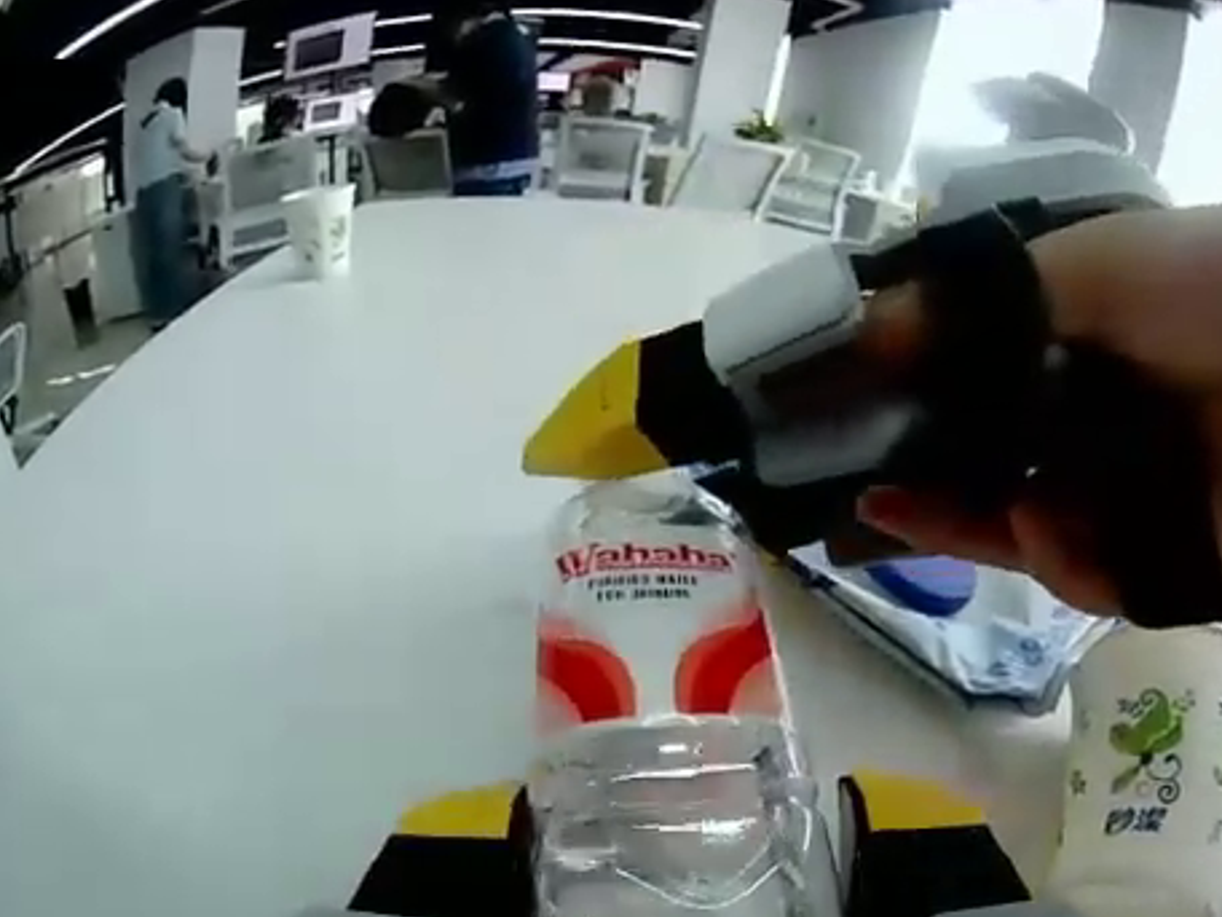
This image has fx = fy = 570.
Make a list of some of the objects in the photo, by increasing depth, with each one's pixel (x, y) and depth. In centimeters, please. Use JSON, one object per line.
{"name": "blue and white plastic packet", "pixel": [976, 634], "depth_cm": 18.4}
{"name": "white paper cup", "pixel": [317, 218], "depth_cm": 36.3}
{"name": "white office chair", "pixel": [416, 164], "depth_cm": 157.7}
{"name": "white office chair", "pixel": [255, 180], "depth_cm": 158.6}
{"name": "white office chair", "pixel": [722, 172], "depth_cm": 166.1}
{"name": "white office chair", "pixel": [604, 159], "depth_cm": 239.3}
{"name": "white office chair", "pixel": [810, 194], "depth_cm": 261.5}

